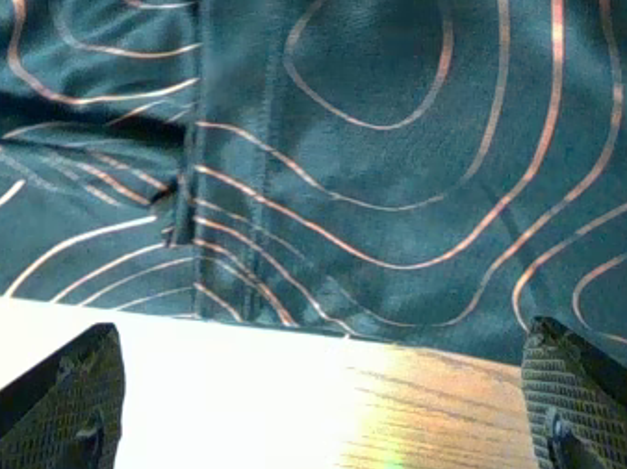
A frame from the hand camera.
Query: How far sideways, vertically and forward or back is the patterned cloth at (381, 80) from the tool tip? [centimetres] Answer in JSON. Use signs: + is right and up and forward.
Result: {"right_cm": 1.6, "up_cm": 2.1, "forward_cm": 8.2}
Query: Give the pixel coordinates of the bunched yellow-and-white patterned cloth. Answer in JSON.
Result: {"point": null}
